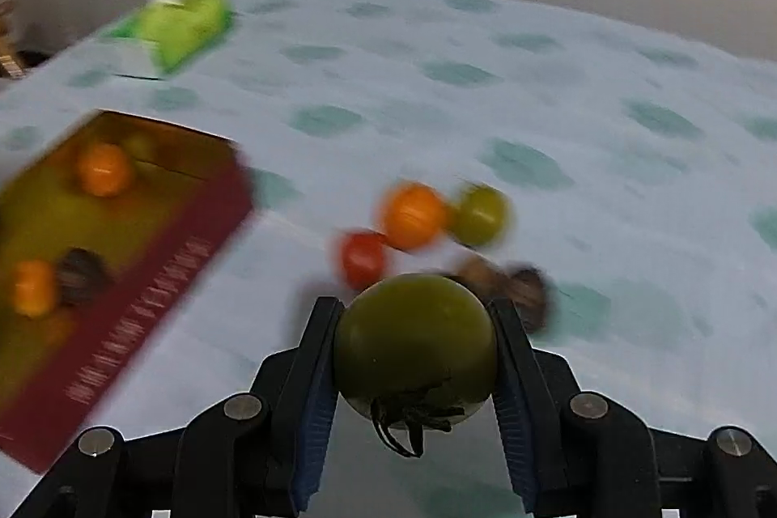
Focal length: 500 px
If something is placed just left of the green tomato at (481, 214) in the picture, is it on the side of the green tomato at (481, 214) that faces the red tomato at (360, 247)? yes
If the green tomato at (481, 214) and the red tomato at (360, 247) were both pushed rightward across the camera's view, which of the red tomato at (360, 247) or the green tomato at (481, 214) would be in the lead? the green tomato
